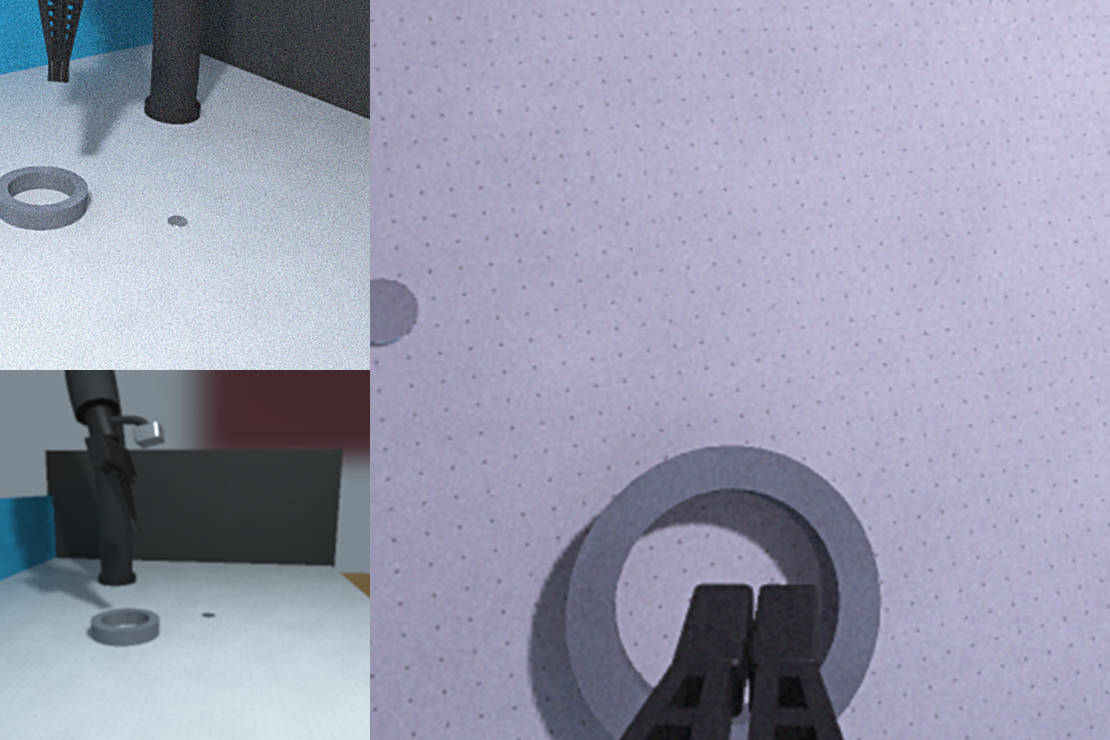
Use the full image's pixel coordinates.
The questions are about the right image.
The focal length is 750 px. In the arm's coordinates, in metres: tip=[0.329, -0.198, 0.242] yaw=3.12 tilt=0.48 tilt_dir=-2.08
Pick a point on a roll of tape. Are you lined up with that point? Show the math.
Roll of tape: pixel (688, 478)
Spot straight below the gripper: (688, 555)
Gap right in the picture ≈ -0.004 m
Gap up in the picture ≈ 0.027 m
Picture right, in the arm's axes = (cos(yaw), sin(yaw)) = (cos(3.12), sin(3.12)) = (-1.000, 0.022)
Picture up, in the arm's axes = (-sin(yaw), cos(yaw)) = (-0.022, -1.000)
Move = gap right · picture right + gap up · picture up = -0.004 · (-1.000, 0.022) + 0.027 · (-0.022, -1.000) = (0.003, -0.027) m
Target = tip + move = (0.329, -0.198) + (0.003, -0.027) = (0.332, -0.225) m
Length of the move = √(0.003² + (-0.027)²) = 0.027 m
Lined up (within 0.02 m)? 0.027 ≥ 0.02, so no
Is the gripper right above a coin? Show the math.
Coin: pixel (379, 312)
Spot straight below the gripper: (688, 555)
Gap right in the picture ≈ -0.113 m
Gap up in the picture ≈ 0.086 m
Picture right, in the arm's axes = (cos(yaw), sin(yaw)) = (cos(3.12), sin(3.12)) = (-1.000, 0.022)
Picture up, in the arm's axes = (-sin(yaw), cos(yaw)) = (-0.022, -1.000)
Move = gap right · picture right + gap up · picture up = -0.113 · (-1.000, 0.022) + 0.086 · (-0.022, -1.000) = (0.111, -0.088) m
Target = tip + move = (0.329, -0.198) + (0.111, -0.088) = (0.440, -0.286) m
Length of the move = √(0.111² + (-0.088)²) = 0.142 m
Lined up (within 0.02 m)? 0.142 ≥ 0.02, so no
